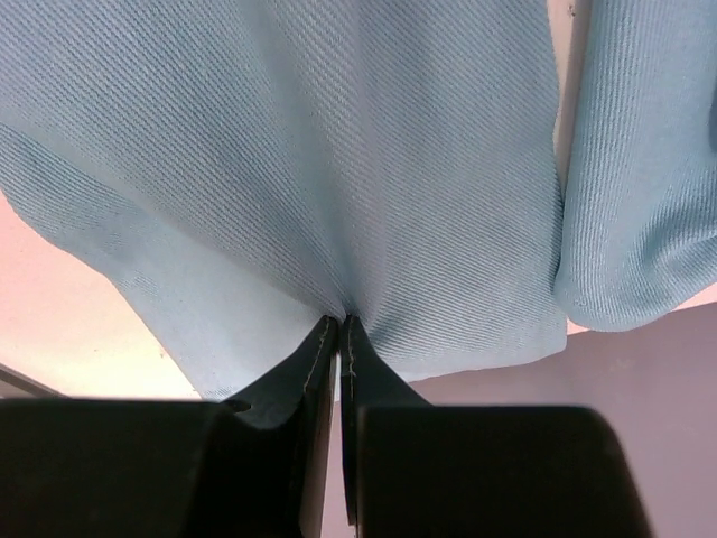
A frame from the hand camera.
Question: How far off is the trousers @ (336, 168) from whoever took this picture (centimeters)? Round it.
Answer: Approx. 12 cm.

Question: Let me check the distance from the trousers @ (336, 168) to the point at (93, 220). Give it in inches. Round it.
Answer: Approx. 3 in.

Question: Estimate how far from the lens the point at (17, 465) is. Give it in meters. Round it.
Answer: Approx. 0.03 m.

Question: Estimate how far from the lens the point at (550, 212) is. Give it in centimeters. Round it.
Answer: Approx. 15 cm.

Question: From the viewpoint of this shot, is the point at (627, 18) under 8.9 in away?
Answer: Yes.

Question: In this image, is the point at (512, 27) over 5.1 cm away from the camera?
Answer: Yes.

